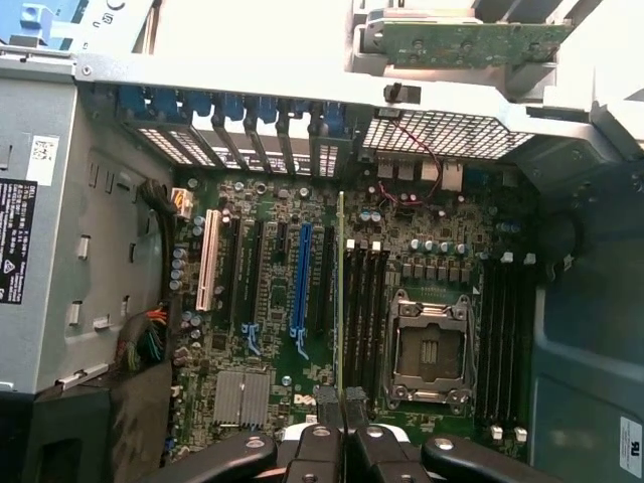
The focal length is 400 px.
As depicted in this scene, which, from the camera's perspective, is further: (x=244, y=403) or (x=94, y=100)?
(x=244, y=403)

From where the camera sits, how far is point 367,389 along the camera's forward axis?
0.340 metres

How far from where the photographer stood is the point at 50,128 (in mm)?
209

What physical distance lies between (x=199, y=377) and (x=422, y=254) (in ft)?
0.731

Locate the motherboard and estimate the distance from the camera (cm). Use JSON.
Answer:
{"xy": [442, 265], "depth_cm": 35.2}

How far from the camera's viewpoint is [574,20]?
298mm

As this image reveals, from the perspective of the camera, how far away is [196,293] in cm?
34.7

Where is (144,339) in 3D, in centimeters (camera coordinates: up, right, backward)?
(-7.3, -13.8, -30.8)

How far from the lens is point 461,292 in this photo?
0.351 meters

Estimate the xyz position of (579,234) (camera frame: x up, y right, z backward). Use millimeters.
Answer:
(9, 196, -298)

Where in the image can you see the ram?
(340, 291)

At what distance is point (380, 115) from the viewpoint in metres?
0.226

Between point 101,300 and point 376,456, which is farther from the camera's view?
point 101,300

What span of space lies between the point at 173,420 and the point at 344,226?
22.3 cm

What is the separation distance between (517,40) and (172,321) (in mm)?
363

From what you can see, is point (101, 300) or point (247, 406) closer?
point (101, 300)

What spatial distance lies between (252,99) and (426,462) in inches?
8.50

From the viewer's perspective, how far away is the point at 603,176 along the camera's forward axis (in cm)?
25.1

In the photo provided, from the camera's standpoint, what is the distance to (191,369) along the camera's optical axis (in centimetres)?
34.3
